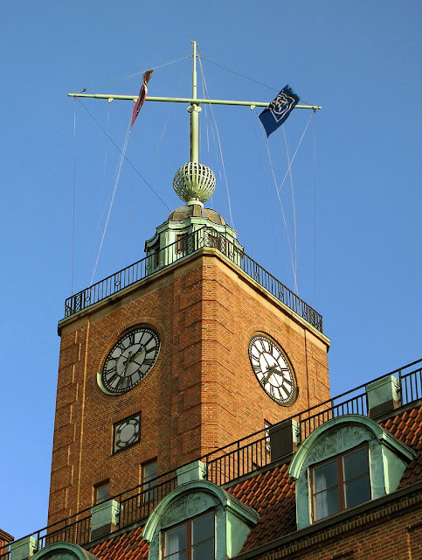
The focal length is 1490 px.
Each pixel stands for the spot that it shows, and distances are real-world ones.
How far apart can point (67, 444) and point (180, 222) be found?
28.8 ft

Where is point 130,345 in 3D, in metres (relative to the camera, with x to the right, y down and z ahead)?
(-2.51, 2.03, 46.44)

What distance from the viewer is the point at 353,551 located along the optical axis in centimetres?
2750

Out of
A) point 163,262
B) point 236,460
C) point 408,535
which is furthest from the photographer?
point 163,262

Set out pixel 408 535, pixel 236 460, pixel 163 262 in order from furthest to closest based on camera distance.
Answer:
pixel 163 262 > pixel 236 460 > pixel 408 535

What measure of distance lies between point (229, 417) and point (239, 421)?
0.58 metres

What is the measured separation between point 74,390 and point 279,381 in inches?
254

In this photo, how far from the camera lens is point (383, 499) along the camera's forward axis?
1081 inches

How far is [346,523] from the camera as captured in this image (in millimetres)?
27844

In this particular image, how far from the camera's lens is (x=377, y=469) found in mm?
28188

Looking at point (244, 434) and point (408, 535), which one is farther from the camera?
point (244, 434)

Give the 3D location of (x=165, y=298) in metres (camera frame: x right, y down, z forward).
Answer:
(-1.42, 0.59, 46.56)

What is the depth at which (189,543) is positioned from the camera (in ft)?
100

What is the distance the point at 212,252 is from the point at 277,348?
12.1 ft

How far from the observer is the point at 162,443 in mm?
43031

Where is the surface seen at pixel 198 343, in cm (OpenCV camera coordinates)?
(-36, 189, 4438)

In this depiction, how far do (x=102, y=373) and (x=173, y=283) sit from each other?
358 centimetres

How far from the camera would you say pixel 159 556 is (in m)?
31.0

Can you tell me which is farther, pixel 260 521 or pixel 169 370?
pixel 169 370

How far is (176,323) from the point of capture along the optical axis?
4556 centimetres

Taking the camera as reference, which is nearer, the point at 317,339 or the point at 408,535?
the point at 408,535

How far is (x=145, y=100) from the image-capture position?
54.2m

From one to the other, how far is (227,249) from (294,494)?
731 inches
